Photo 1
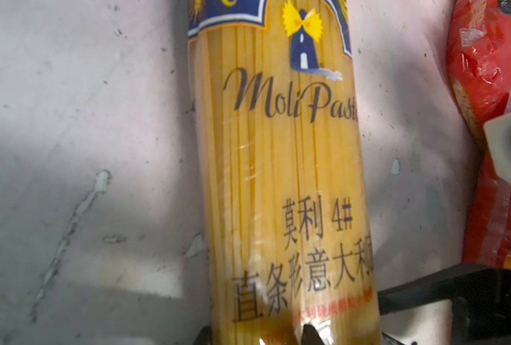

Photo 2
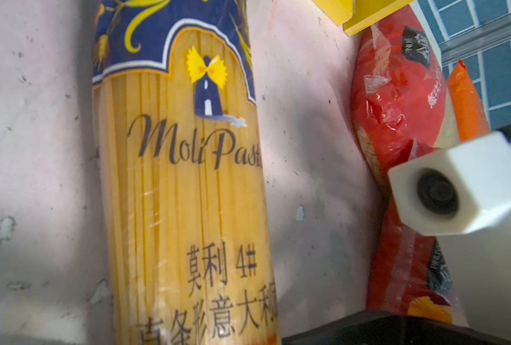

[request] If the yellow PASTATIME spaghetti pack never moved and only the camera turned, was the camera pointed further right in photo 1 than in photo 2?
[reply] no
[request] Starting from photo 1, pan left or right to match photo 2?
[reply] right
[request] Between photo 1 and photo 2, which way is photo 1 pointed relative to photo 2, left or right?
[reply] left
